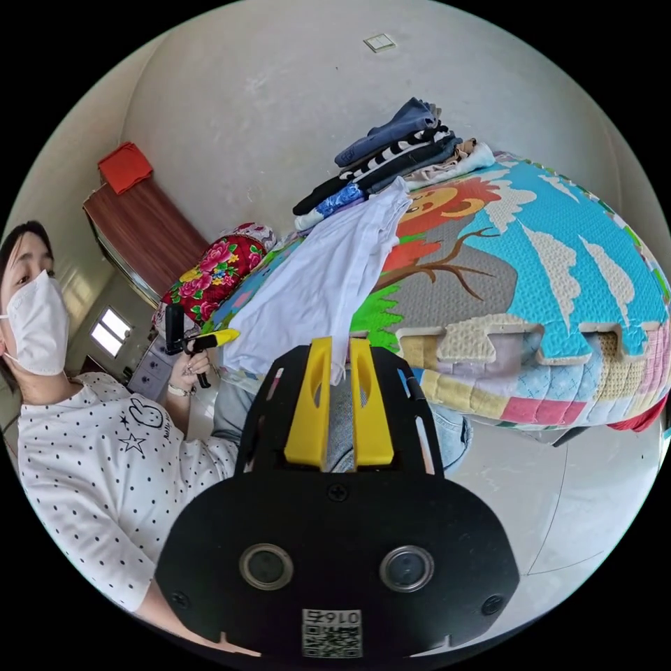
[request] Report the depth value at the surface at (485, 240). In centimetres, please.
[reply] 26 cm
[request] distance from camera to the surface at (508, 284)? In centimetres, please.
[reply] 19 cm
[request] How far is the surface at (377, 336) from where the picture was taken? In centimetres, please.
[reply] 28 cm
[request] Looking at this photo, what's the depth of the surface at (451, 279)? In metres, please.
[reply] 0.26 m
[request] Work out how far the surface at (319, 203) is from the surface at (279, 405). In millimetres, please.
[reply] 1228 mm
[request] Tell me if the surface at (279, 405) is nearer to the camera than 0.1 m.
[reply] yes
